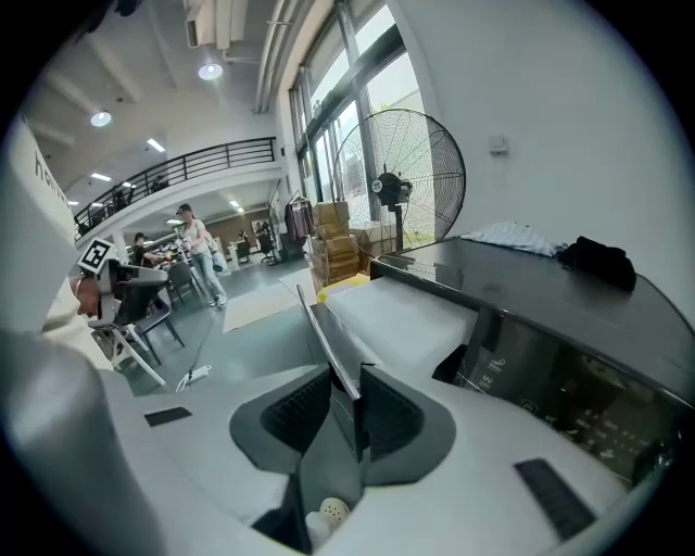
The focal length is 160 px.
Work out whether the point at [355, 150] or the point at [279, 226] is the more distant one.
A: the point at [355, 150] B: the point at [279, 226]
B
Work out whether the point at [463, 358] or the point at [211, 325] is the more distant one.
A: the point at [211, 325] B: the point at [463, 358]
A
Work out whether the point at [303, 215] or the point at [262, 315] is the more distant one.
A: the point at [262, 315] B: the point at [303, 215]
B
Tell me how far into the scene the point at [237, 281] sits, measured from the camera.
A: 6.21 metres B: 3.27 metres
B
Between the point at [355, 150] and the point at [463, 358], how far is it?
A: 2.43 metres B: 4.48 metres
A
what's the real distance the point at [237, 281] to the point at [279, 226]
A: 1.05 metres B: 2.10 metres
B
